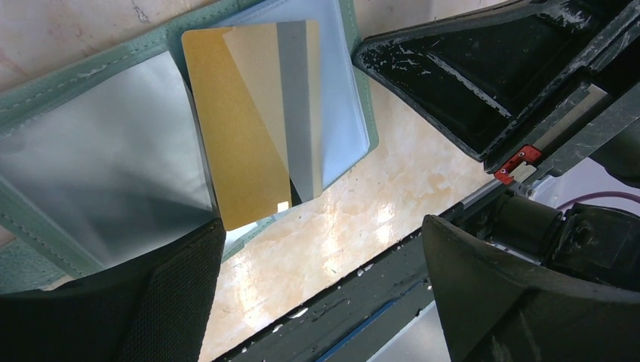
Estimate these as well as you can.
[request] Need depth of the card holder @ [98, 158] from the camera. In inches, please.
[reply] It's 4.5 in away.
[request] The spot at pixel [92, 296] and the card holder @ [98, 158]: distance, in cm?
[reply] Straight line: 6.7 cm.
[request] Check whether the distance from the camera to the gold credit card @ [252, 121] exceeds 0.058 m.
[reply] yes
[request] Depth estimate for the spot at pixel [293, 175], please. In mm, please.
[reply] It's roughly 158 mm from the lens.
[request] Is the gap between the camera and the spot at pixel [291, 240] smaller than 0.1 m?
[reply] no
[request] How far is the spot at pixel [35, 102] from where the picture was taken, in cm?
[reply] Approximately 9.7 cm.
